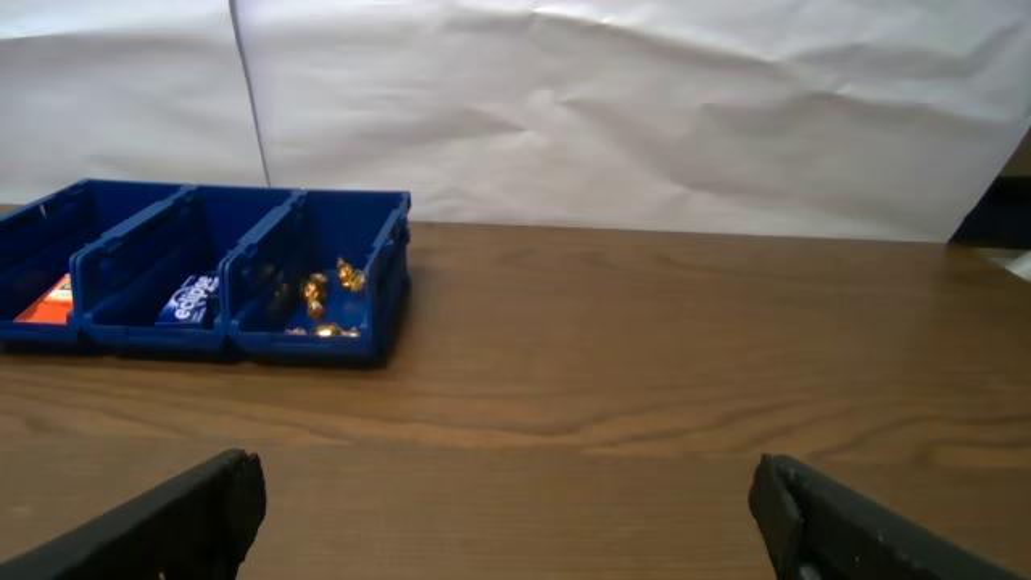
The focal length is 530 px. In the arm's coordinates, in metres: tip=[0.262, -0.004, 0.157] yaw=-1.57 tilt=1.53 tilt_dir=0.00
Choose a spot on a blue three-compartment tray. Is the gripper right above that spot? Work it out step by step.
Blue three-compartment tray: pixel (131, 234)
Where the gripper would land: below the picture
Gap right in the picture ~ -0.282 m
Gap up in the picture ~ 0.276 m
Picture right, in the arm's axes = (cos(yaw), sin(yaw)) = (cos(-1.57), sin(-1.57)) = (0.001, -1.000)
Picture up, in the arm's axes = (-sin(yaw), cos(yaw)) = (1.000, 0.001)
Move = gap right * picture right + gap up * picture up = -0.282 * (0.001, -1.000) + 0.276 * (1.000, 0.001) = (0.276, 0.282) m
Goal = tip + move = (0.262, -0.004) + (0.276, 0.282) = (0.538, 0.278) m
Length of the move = sqrt(0.276**2 + 0.282**2) = 0.395 m
Lined up (within 0.02 m)? 0.395 >= 0.02, so no
